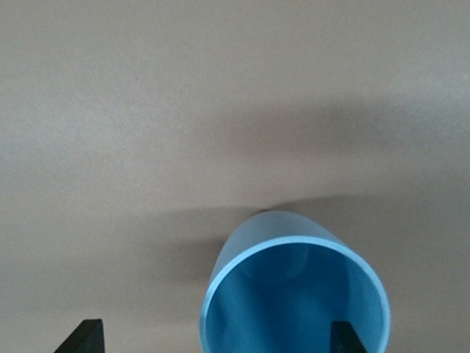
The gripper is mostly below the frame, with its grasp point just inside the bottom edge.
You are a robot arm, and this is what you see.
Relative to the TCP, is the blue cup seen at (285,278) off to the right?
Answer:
yes
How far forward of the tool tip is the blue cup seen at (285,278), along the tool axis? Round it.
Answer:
10 cm
